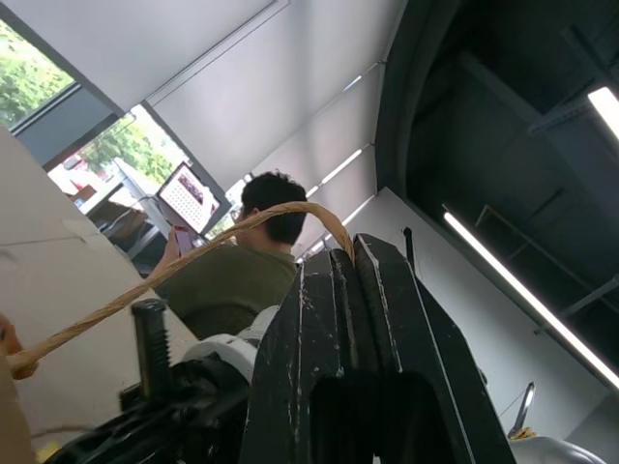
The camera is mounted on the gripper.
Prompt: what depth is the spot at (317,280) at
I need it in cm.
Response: 7.5 cm.

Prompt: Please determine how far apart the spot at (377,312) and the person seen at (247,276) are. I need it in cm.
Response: 89.2 cm.

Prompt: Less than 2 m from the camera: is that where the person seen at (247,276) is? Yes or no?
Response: Yes.

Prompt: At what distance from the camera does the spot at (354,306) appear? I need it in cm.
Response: 7.1 cm.

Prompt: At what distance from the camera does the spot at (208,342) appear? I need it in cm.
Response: 20.9 cm.

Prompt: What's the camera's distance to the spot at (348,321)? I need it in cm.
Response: 6.8 cm.

